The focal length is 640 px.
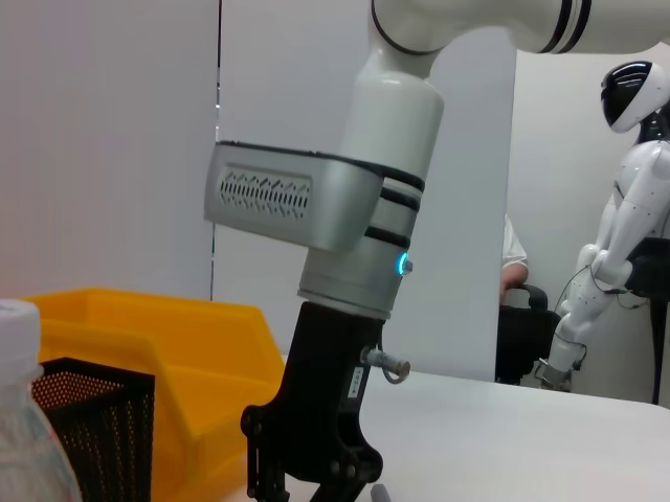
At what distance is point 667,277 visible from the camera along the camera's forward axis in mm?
1910

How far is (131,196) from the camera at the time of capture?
73.0 cm

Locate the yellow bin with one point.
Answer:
(157, 336)

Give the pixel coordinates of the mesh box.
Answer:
(94, 417)

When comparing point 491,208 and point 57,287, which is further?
point 491,208

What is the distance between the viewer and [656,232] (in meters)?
1.91

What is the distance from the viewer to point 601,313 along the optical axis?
1.86 m

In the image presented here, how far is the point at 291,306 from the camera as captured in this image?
0.87 meters

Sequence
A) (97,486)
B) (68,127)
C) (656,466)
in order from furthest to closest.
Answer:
(68,127), (656,466), (97,486)

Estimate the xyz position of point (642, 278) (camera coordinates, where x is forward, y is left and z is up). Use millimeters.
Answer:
(1886, -920, -73)

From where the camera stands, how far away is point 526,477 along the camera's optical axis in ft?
1.66

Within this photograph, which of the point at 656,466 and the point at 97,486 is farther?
the point at 656,466

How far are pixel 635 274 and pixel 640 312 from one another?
462 millimetres

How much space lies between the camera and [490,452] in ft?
1.83

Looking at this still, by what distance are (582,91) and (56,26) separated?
2.04 meters

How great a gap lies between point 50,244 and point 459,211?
1.539 ft

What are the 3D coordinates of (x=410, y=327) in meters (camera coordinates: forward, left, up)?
(0.827, -0.107, -0.096)

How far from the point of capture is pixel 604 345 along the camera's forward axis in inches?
91.26

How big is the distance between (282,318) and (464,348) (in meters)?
0.25
